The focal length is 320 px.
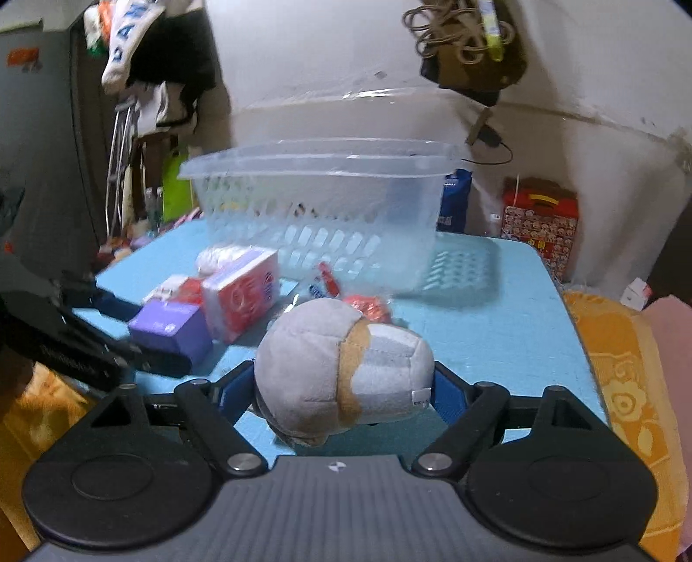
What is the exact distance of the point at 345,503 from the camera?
4.5 cm

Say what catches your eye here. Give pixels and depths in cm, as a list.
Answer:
- grey-white plush toy [342,373]: 10.7 cm
- red patterned box [540,221]: 89.4 cm

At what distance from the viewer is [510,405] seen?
0.082 meters

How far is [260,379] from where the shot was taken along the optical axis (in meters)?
0.111

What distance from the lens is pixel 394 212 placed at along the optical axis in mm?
253

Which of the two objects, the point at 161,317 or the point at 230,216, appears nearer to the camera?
the point at 161,317

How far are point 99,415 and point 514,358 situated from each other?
0.251 m

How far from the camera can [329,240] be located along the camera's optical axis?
0.290 metres

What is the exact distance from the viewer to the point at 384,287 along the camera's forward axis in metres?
0.296

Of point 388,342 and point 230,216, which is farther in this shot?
point 230,216

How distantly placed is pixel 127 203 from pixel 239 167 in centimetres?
157.6

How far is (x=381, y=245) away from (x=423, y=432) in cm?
15.7

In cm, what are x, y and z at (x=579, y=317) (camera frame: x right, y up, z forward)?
(52.3, -7.7, 58.7)

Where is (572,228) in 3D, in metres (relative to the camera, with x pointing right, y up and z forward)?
(0.735, 0.174, 0.857)

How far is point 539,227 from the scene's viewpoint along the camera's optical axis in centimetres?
90.6

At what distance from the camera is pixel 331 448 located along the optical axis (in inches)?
6.50

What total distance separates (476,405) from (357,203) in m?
0.205

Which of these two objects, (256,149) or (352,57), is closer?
(256,149)
